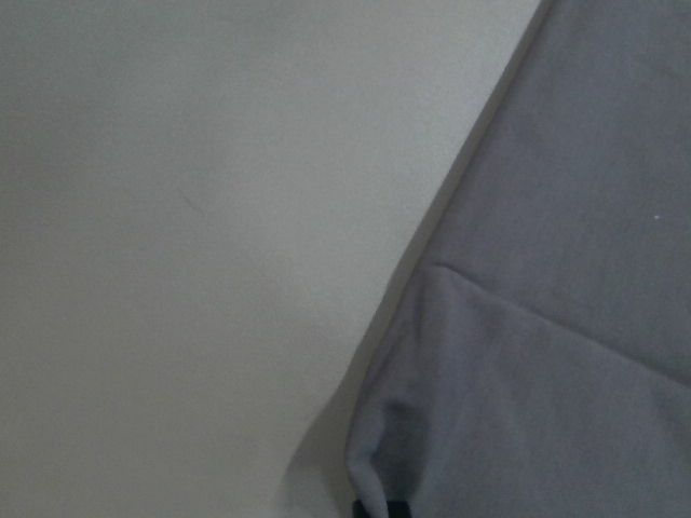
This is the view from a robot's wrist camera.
pixel (x=496, y=502) camera distance:
16.5 cm
estimated depth of pixel (x=647, y=191):
19.2 cm
distance pixel (x=177, y=215) to pixel (x=408, y=66):
9.9 cm
pixel (x=408, y=66) distance from viewpoint:
18.4 cm
